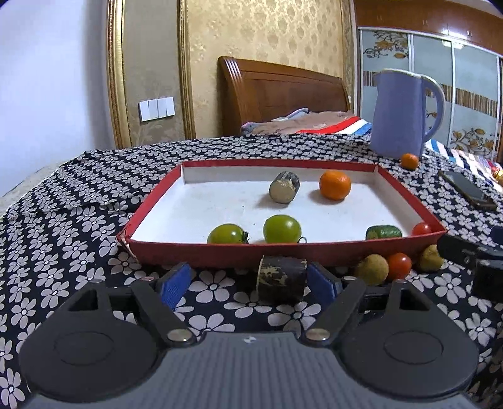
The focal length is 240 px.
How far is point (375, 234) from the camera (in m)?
0.200
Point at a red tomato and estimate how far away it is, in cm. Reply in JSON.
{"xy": [400, 264], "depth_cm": 17.2}
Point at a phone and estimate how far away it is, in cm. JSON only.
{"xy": [449, 176], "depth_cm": 38.1}
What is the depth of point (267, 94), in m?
1.374
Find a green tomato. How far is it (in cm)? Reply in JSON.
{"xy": [280, 227], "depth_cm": 20.8}
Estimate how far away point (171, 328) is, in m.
0.063
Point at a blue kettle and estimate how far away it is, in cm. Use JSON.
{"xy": [399, 125], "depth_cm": 47.1}
